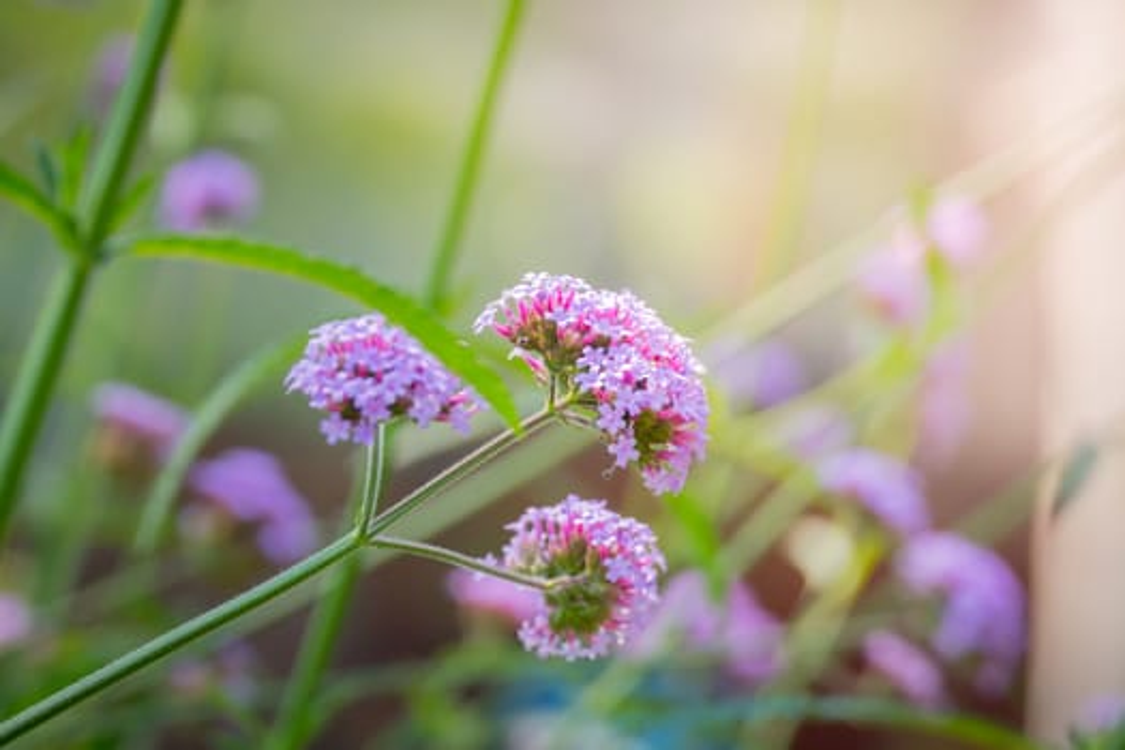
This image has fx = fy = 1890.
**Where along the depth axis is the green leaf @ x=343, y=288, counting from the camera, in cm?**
29.4 centimeters

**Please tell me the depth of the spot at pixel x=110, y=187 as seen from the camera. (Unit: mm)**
340 millimeters

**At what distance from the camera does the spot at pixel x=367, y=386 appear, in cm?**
28.3 centimeters

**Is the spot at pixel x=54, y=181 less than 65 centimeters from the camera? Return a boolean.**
True

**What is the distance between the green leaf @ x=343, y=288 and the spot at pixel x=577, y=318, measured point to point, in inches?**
1.4 inches

